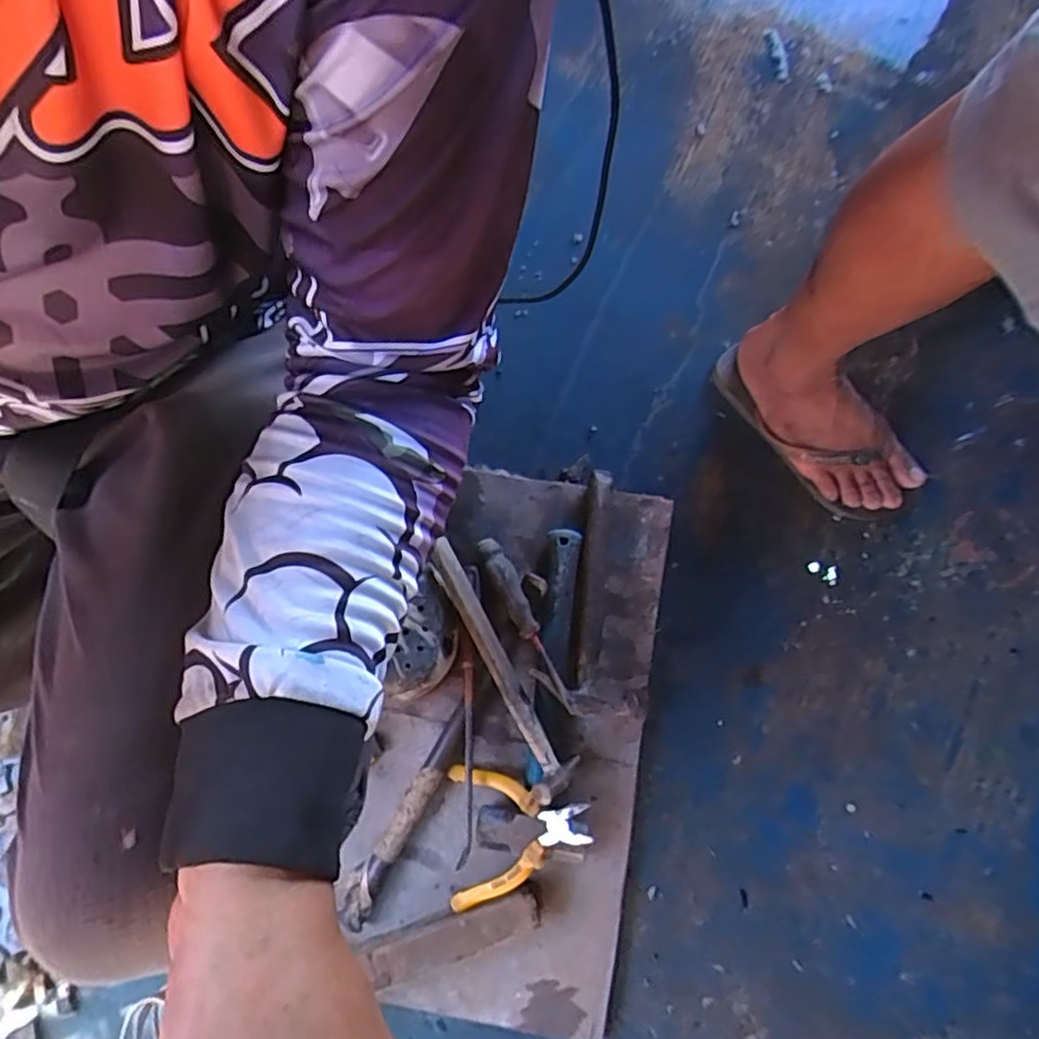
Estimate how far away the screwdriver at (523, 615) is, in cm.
68.1
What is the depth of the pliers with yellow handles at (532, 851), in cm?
62.6
